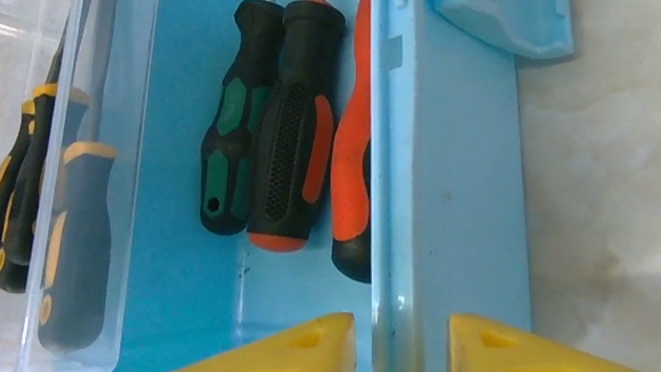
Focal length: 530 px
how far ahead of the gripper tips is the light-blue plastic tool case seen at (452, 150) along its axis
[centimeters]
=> The light-blue plastic tool case seen at (452, 150) lies ahead of the gripper tips, along the gripper axis, by 4.1cm.
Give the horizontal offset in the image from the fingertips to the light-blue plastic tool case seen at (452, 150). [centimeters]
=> The left/right gap between the gripper fingers and the light-blue plastic tool case seen at (452, 150) measures 1.2cm to the right.
